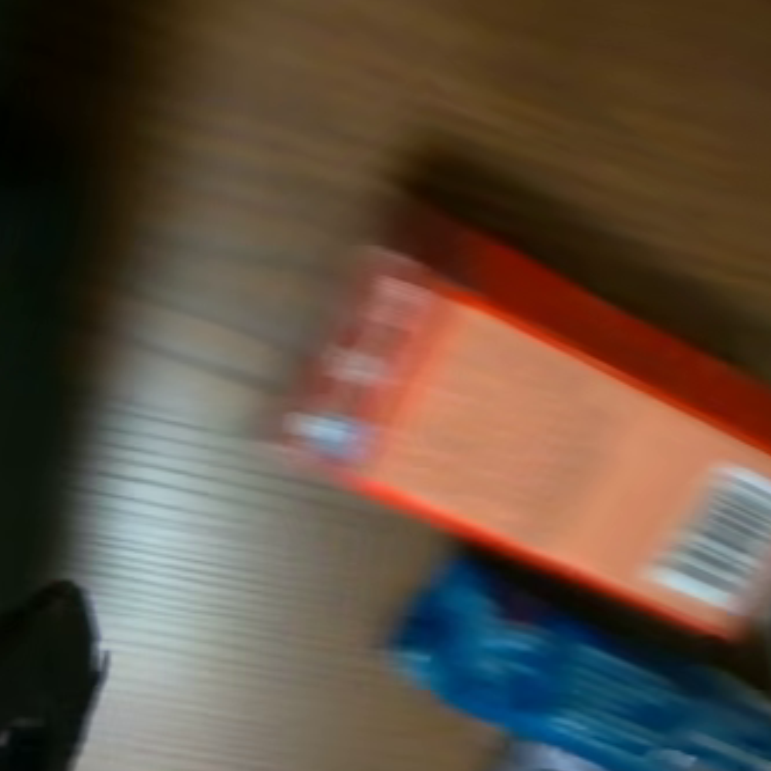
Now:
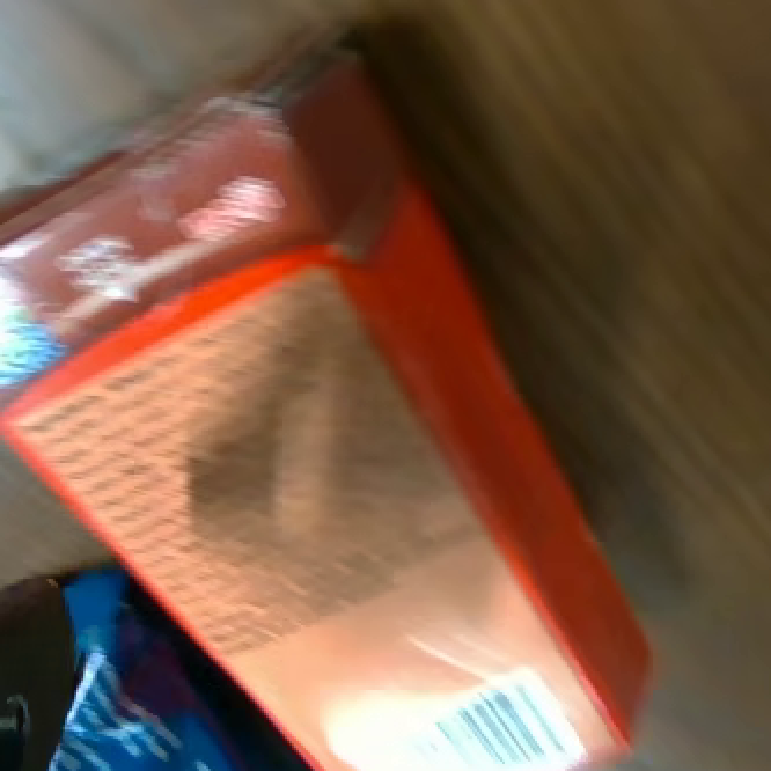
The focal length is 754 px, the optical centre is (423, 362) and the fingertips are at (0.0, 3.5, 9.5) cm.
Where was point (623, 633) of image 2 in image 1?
out of view
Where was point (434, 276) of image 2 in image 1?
[512, 274]
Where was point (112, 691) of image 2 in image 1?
[501, 616]
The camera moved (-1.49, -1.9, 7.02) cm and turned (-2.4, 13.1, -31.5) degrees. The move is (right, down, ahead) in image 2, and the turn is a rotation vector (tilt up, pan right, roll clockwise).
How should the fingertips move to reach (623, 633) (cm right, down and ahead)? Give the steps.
Match in image 1: out of view, so can't triangulate
Estimated depth: about 16.1 cm
Right of the camera = (x - centre x) * depth / focal length = (623 - 423) * 16.1 / 754 = 4.3 cm
Down from the camera = (y - centre y) * depth / focal length = (633 - 362) * 16.1 / 754 = 5.8 cm
From the fingertips = (right, down, depth) - fingertips = (4.3, 5.8, 16.1) - (0.0, 3.5, 9.5) = (4.3, 2.3, 6.6) cm
Would closing now pinch that exact spot? no
